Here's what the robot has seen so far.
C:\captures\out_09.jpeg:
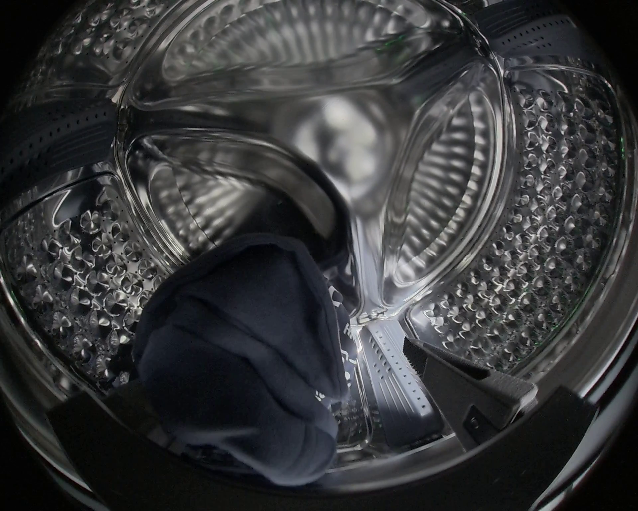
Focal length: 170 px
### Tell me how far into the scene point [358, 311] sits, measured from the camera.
24.2 centimetres

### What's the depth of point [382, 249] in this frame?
19.1 centimetres

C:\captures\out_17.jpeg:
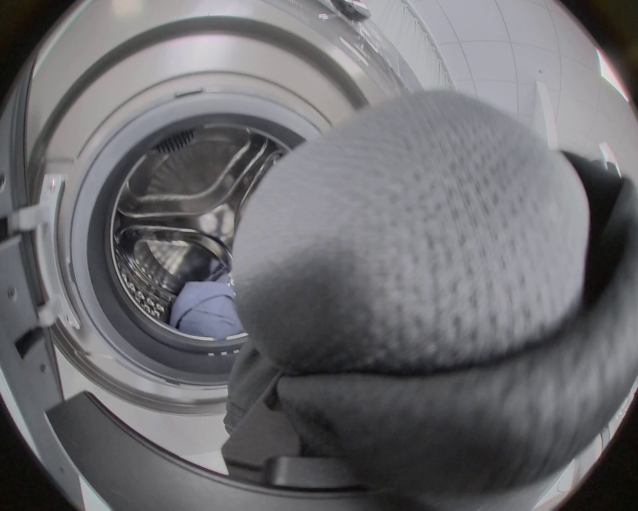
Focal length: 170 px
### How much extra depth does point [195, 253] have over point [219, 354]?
17.6 centimetres

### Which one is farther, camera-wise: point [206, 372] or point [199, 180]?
point [199, 180]

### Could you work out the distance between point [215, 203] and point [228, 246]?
11.5 centimetres

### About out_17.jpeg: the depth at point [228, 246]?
40.6 centimetres

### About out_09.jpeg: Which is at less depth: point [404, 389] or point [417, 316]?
point [404, 389]

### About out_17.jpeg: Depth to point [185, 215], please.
32.1 centimetres

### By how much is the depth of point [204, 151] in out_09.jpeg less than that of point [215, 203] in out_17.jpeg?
21.1 centimetres

